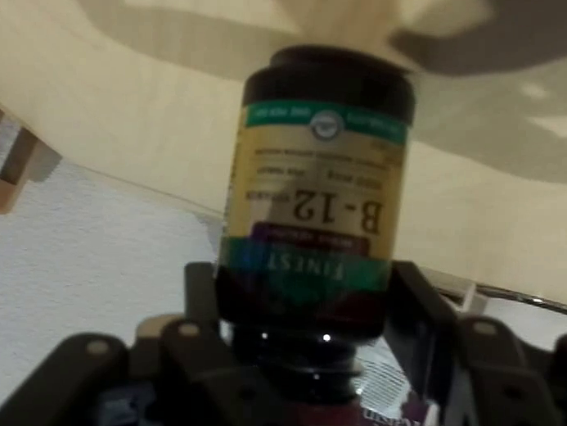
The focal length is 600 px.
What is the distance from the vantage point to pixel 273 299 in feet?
0.472

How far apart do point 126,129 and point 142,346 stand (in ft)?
0.833

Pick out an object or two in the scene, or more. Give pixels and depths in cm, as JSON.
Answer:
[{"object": "bottle", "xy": [317, 192], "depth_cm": 14.7}]

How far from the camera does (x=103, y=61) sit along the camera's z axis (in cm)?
22.6

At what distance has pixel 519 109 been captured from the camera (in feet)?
0.552

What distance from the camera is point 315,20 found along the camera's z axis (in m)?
0.146

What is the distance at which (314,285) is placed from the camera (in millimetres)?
144

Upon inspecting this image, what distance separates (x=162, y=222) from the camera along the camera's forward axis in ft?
2.937

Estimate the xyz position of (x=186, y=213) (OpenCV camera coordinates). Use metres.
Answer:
(-0.148, 0.000, 0.899)

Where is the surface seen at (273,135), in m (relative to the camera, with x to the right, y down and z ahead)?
(-0.003, -0.019, 0.152)

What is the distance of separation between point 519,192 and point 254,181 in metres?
0.140

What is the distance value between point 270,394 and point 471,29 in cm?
8.6

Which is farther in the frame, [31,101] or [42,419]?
[31,101]

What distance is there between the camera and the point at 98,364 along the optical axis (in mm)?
106

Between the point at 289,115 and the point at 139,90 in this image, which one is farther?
the point at 139,90

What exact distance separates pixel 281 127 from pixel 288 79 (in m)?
0.012

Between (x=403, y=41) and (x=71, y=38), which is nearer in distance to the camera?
(x=403, y=41)

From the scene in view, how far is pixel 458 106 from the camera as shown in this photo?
17.7cm
